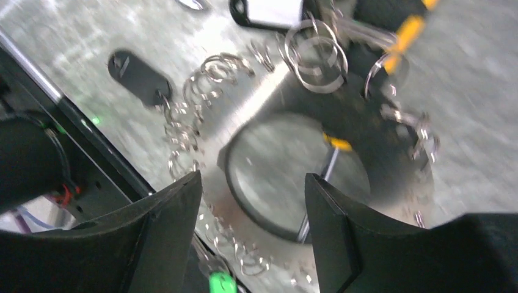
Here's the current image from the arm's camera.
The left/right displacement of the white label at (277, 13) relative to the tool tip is 0.5 inches right.
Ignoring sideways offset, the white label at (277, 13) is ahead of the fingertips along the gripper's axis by 2.2 inches.
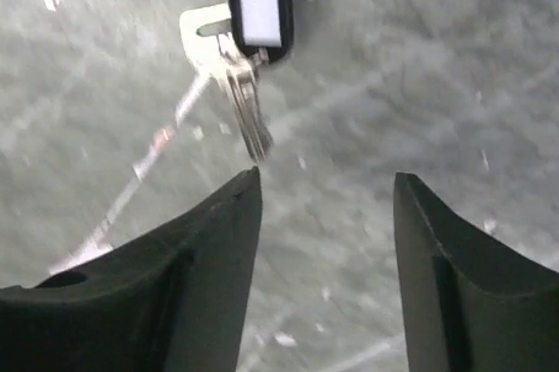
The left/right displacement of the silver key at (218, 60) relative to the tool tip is 1.4 inches left.
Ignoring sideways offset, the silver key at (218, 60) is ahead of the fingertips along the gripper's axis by 1.6 inches.
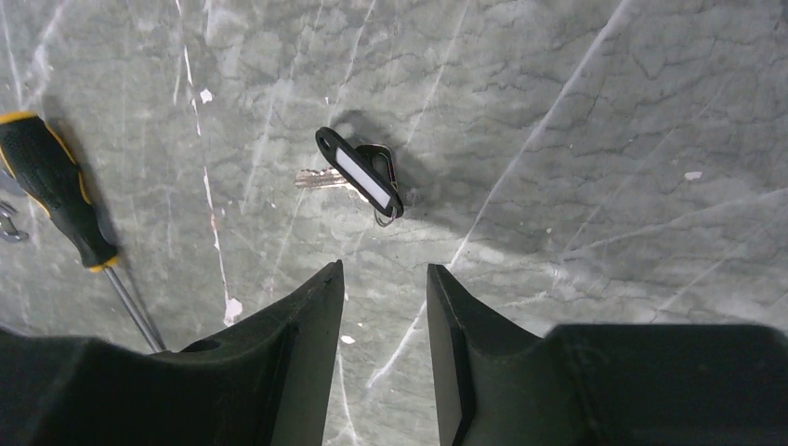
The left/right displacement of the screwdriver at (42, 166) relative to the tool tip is 8.0 inches left.
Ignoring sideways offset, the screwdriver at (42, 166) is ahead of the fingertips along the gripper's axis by 3.5 inches.
